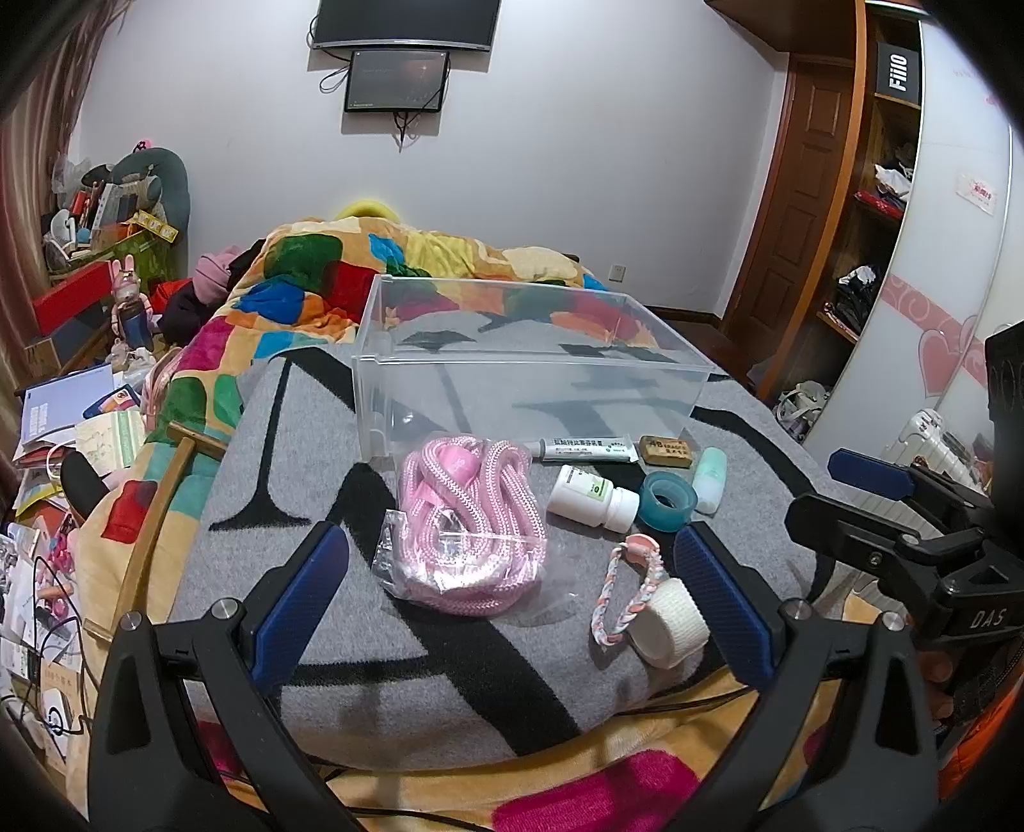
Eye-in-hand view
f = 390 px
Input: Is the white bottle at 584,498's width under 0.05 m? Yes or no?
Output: Yes.
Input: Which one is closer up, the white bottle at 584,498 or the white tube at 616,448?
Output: white bottle
